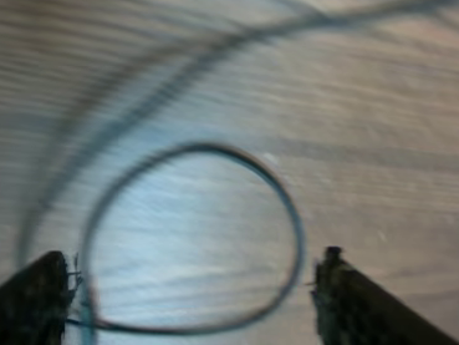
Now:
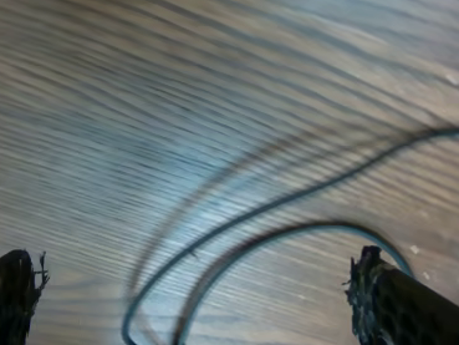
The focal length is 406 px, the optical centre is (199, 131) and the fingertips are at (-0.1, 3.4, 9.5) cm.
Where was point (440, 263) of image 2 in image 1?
[297, 163]
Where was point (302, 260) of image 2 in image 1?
[172, 192]
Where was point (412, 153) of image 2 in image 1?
[231, 66]
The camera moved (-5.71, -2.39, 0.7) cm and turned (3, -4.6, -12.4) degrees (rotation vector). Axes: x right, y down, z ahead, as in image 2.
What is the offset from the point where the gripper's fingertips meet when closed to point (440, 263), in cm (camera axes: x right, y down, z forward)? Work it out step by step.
In image 1: (297, 163)
Lens distortion: small
Without the rotation = (297, 163) rotated by (-3, 4.6, 12.4) degrees = (321, 210)
Shift in x = 321 - 440 = -119 px
Pixels from centre = 321 - 199 = 122 px
Depth = (focal length * move right - pixels from centre * move ahead) / shift = (406 * (-5.71) - 122 * 0.7) / (-119) = (-2318.26 - 85.4) / (-119) = -2403.66 / (-119) = 20.2 cm
Right of the camera ≈ 12.1 cm
Down from the camera ≈ 6.7 cm
From the fingertips = (right, down, depth) - fingertips = (12.1, 6.7, 20.2) - (-0.1, 3.4, 9.5) = (12.2, 3.3, 10.7) cm
Between the fingers? no
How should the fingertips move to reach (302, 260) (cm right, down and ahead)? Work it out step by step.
In image 1: (172, 192)
Lens distortion: small
Without the rotation = (172, 192) rotated by (-3, 4.6, 12.4) degrees = (189, 210)
Shift in x = 189 - 302 = -113 px
Pixels from centre = 189 - 199 = -10 px
Depth = (focal length * move right - pixels from centre * move ahead) / shift = (406 * (-5.71) - (-10) * 0.7) / (-113) = (-2318.26 - (-7)) / (-113) = -2311.26 / (-113) = 20.5 cm
Right of the camera = (x - centre x) * depth / focal length = (302 - 199) * 20.5 / 406 = 5.2 cm
Down from the camera = (y - centre y) * depth / focal length = (260 - 131) * 20.5 / 406 = 6.5 cm
From the fingertips = (right, down, depth) - fingertips = (5.2, 6.5, 20.5) - (-0.1, 3.4, 9.5) = (5.3, 3.1, 11.0) cm
Between the fingers? no
